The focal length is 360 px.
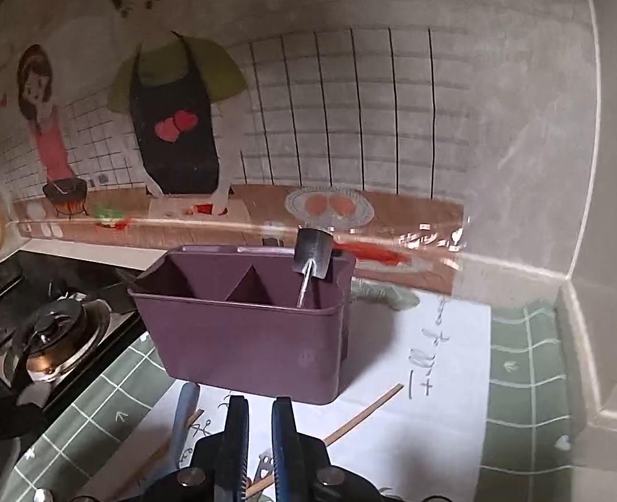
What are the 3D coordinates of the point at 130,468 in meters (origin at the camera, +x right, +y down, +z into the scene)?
(-0.150, 0.182, 0.232)

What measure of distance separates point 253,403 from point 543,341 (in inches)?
12.23

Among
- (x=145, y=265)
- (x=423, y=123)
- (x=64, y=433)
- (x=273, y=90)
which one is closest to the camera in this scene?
(x=64, y=433)

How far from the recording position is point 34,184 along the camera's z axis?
709 millimetres

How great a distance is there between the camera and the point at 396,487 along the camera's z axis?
0.22 metres

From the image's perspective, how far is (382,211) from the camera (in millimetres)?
420

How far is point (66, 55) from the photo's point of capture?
471 mm

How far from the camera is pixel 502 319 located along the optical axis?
369 millimetres

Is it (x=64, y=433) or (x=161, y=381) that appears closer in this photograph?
(x=64, y=433)

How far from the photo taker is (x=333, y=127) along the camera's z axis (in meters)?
0.40

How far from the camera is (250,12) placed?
0.35 metres

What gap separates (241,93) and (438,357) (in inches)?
14.96

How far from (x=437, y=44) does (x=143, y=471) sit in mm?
487

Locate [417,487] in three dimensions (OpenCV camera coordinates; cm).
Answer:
(8.9, 17.0, 21.3)

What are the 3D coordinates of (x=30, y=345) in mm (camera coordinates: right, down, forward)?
(-342, 103, 326)

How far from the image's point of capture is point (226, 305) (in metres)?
0.26

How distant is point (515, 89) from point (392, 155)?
16.4 centimetres

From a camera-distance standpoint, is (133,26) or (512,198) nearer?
(512,198)

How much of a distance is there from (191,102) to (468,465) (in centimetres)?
52.1

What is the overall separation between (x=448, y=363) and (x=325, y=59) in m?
0.34

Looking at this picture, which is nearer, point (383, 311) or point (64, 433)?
point (64, 433)

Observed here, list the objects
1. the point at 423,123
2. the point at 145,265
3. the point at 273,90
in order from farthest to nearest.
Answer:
the point at 145,265 > the point at 273,90 > the point at 423,123

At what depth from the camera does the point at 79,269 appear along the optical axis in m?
0.57
